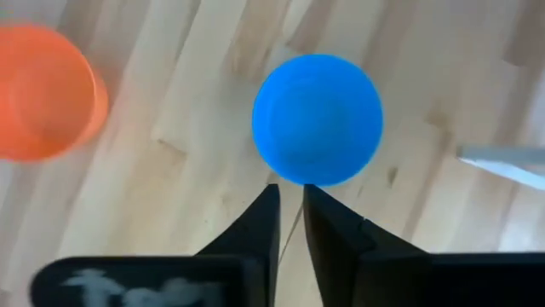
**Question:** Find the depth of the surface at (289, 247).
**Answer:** 30.1 centimeters

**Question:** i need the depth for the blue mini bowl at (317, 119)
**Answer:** 29.1 centimeters

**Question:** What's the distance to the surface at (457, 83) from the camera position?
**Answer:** 30.3 centimeters

